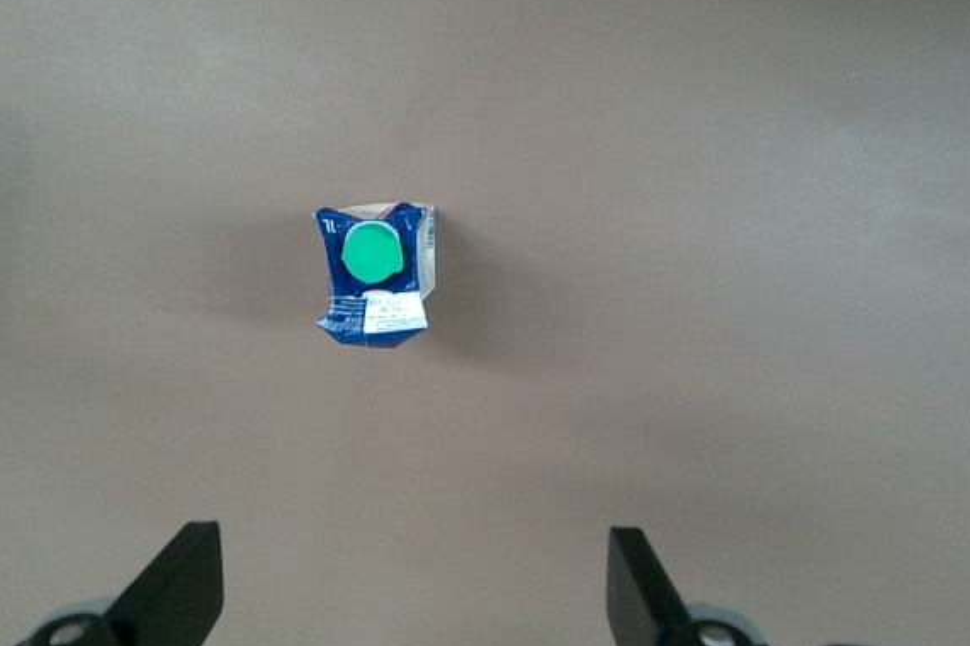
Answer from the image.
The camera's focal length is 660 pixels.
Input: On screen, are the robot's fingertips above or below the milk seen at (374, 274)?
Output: below
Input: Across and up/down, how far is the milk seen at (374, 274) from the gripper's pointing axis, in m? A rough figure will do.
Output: left 0.04 metres and up 0.05 metres
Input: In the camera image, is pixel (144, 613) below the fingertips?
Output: yes
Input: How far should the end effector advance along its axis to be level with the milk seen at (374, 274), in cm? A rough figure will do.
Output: approx. 21 centimetres
